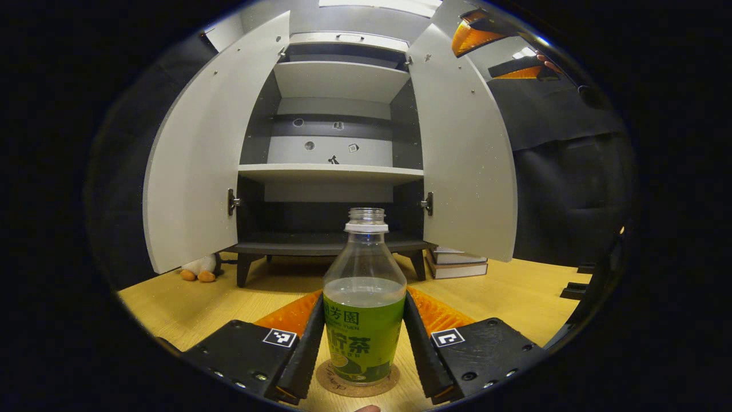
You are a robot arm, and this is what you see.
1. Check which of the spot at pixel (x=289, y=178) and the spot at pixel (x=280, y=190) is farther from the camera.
spot at pixel (x=280, y=190)
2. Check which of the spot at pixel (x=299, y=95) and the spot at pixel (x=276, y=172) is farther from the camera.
spot at pixel (x=299, y=95)
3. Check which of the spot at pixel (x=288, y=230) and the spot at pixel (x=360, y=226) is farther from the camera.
spot at pixel (x=288, y=230)
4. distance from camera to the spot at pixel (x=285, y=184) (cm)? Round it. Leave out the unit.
56
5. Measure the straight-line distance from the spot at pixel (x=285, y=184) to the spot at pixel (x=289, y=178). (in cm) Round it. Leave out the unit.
13
